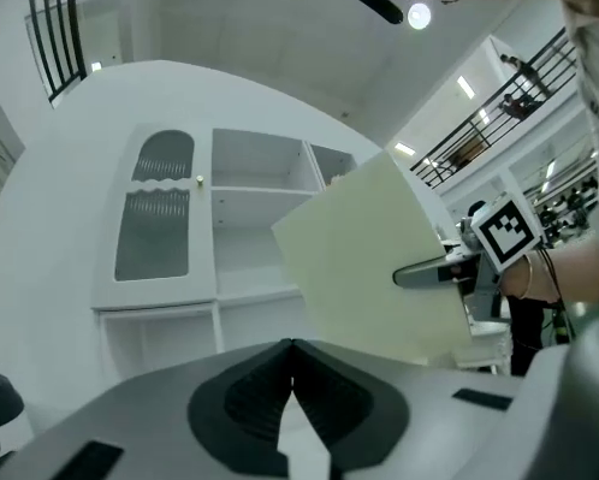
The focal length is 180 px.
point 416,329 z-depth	23 centimetres
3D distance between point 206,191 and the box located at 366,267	44 centimetres
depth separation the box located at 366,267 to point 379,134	435 centimetres
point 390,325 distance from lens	25 centimetres
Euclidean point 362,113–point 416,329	560 centimetres
